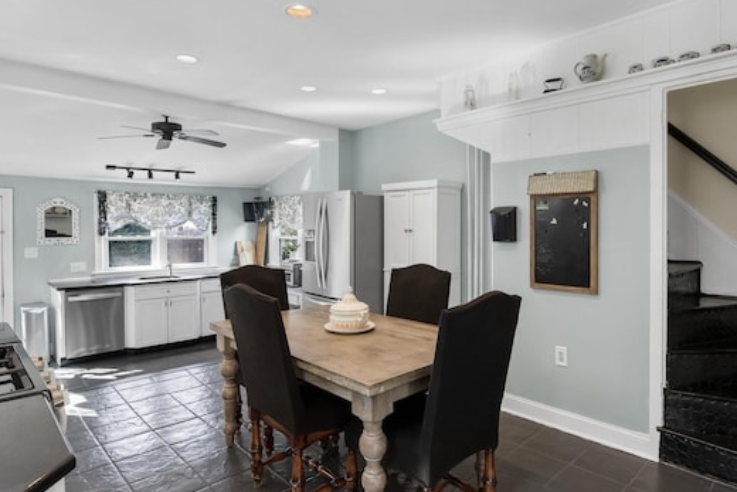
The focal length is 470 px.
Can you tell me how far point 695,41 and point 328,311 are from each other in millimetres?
2709

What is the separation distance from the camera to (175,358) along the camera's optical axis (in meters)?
5.23

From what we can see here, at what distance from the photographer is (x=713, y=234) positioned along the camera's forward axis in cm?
315

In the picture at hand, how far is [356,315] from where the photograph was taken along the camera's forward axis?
2527 mm

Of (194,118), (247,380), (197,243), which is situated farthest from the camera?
(197,243)

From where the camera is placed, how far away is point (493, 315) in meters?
1.78

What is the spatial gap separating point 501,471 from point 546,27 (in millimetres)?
2648

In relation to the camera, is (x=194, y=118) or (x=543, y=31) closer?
(x=543, y=31)

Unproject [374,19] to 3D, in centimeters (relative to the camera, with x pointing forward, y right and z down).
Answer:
(271, 4, -131)

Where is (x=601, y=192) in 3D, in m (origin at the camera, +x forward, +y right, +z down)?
(2.81, 1.45, -0.33)

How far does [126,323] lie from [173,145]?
2.05m

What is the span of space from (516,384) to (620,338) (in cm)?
85

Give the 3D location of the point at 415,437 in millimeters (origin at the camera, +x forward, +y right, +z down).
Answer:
(1869, 195, 773)

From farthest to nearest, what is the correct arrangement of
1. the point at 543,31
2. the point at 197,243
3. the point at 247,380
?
the point at 197,243 > the point at 543,31 > the point at 247,380

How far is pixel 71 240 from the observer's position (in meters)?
5.57

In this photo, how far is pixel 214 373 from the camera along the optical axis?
4539mm

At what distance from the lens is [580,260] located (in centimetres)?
290

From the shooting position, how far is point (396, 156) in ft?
16.5

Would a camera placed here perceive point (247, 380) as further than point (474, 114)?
No

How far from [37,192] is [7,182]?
263 millimetres

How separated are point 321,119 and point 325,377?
3.68 metres

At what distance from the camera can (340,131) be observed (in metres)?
5.50

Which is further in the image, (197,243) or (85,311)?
(197,243)
